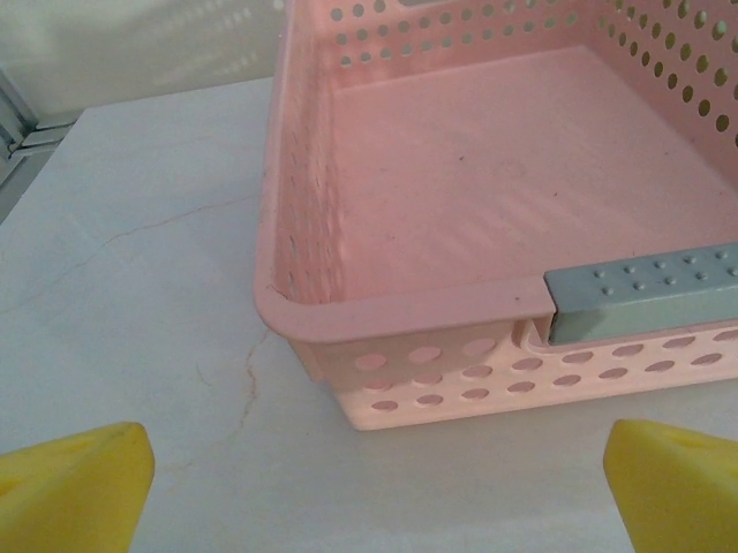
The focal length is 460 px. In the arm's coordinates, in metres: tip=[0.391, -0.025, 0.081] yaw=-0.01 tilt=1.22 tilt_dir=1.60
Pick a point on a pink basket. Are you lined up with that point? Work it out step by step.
Pink basket: at (467, 149)
Going straight down, the gripper lands at: (401, 534)
Gap right in the picture ~ 0.048 m
Gap up in the picture ~ 0.198 m
Picture right, in the arm's axes = (cos(yaw), sin(yaw)) = (cos(-0.01), sin(-0.01)) = (1.000, -0.010)
Picture up, in the arm's axes = (-sin(yaw), cos(yaw)) = (0.010, 1.000)
Move = gap right * picture right + gap up * picture up = 0.048 * (1.000, -0.010) + 0.198 * (0.010, 1.000) = (0.050, 0.198) m
New position = tip + move = (0.391, -0.025) + (0.050, 0.198) = (0.441, 0.173) m
Distance to move = sqrt(0.050**2 + 0.198**2) = 0.204 m
Lined up (within 0.02 m)? 0.204 >= 0.02, so no
